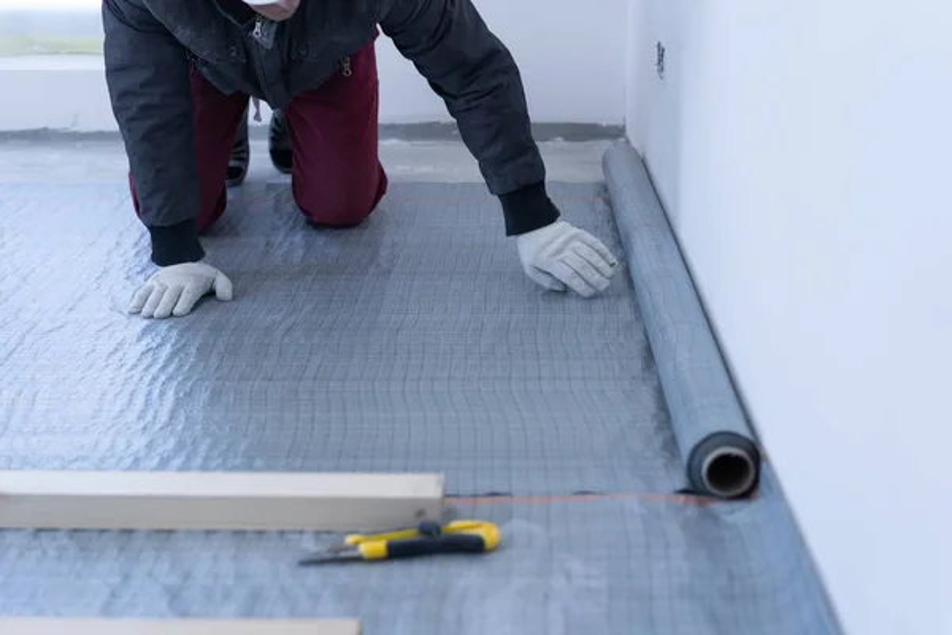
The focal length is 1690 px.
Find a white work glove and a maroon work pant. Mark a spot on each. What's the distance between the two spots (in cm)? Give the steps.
White work glove: at (567, 259), depth ≈ 281.9 cm
Maroon work pant: at (314, 145), depth ≈ 317.6 cm
Gap across the image ≈ 50.9 cm
Depth gap = 317.6 − 281.9 = 35.7 cm
Straight-line distance = √(gap across the image² + depth gap²) = √(50.9² + 35.7²) = 62.2 cm
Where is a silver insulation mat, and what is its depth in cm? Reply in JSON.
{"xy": [683, 338], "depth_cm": 253.7}
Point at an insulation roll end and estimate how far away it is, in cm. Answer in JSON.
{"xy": [724, 465], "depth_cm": 233.3}
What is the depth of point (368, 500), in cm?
223.2
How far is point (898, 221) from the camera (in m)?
1.886
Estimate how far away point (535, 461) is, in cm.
237.7
